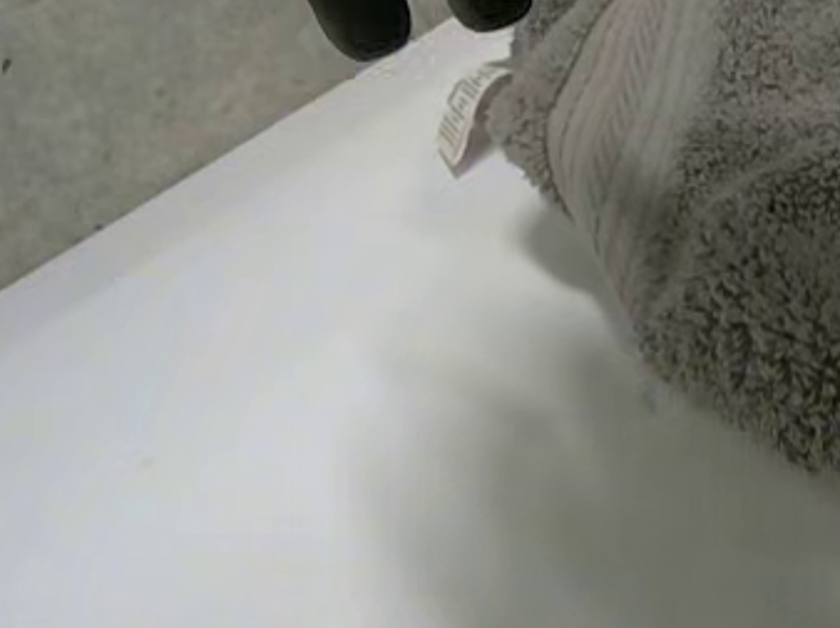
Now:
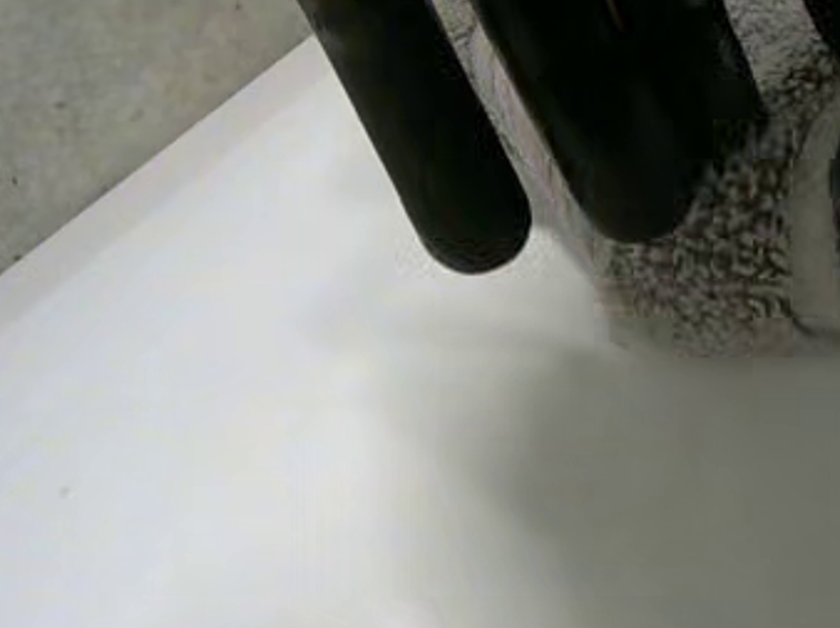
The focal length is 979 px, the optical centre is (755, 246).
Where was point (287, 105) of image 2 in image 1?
[364, 118]
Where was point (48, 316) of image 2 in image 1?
[124, 289]
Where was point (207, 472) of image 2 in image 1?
[260, 459]
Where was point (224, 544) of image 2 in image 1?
[270, 527]
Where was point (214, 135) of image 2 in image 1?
[293, 137]
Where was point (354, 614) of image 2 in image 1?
[381, 607]
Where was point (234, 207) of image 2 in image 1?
[306, 210]
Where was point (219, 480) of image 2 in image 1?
[271, 467]
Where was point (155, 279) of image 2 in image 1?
[226, 268]
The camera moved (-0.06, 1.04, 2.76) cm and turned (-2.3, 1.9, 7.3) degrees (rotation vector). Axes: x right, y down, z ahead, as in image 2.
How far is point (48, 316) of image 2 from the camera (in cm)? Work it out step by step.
Match in image 1: (124, 289)
Lens distortion: too large to triangulate
Depth by eye ≈ 43.7 cm
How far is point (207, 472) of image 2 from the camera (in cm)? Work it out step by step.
Match in image 1: (260, 459)
Lens distortion: small
Corrected for the turn = (260, 459) rotated by (2.3, -1.9, -7.3) degrees = (253, 485)
Disparity in x = 253 - 207 = 46 px
Pixels from centre = 253 - 755 = -502 px
Depth = (focal length × move right - pixels from centre × move ahead) / disparity = (979 × (-0.06) - (-502) × 2.76) / 46 = (-58.74 - (-1385.52)) / 46 = 1326.78 / 46 = 28.8 cm
